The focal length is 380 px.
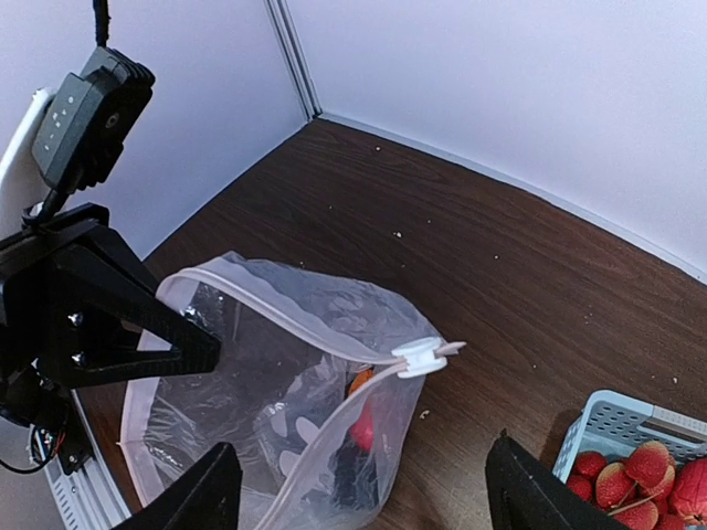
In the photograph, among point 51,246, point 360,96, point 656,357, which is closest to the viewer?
point 51,246

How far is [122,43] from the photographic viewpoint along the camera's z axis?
0.45 m

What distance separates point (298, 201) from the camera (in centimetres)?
60.7

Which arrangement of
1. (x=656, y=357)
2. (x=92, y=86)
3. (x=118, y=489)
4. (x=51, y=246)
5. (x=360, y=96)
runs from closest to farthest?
1. (x=92, y=86)
2. (x=51, y=246)
3. (x=656, y=357)
4. (x=118, y=489)
5. (x=360, y=96)

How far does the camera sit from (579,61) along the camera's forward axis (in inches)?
13.72

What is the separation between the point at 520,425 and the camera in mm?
334

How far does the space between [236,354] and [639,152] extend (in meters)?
0.49

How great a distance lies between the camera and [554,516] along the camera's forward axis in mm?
53

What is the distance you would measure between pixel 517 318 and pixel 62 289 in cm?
42.2

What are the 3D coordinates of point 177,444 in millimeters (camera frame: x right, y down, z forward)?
(-101, 101, 175)

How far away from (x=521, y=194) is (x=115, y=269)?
52.8 cm

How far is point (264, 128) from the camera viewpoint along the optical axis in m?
0.75

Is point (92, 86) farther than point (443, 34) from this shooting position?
No

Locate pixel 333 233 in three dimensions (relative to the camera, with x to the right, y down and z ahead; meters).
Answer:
(-0.038, -0.043, 0.548)

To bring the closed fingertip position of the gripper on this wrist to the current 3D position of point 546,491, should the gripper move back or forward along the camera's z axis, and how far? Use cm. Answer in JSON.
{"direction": "back", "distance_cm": 3.3}

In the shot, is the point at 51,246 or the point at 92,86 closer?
the point at 92,86

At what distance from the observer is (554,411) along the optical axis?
1.094ft

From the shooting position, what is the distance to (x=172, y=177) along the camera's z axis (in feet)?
2.10

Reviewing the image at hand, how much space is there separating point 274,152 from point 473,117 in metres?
0.39

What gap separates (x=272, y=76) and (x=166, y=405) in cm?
71.2

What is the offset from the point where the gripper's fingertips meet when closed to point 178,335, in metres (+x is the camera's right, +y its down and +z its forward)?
(-0.075, -0.025, 0.046)

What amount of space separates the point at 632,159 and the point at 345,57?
0.51 metres

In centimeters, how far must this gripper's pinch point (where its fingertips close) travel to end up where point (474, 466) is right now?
29.3

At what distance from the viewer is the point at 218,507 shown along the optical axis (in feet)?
0.25

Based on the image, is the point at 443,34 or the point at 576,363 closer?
the point at 576,363

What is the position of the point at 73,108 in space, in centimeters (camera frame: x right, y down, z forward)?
(-9.8, -5.3, 9.5)

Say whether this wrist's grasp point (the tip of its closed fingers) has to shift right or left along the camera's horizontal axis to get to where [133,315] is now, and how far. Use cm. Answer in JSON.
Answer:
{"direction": "left", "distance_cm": 9.1}
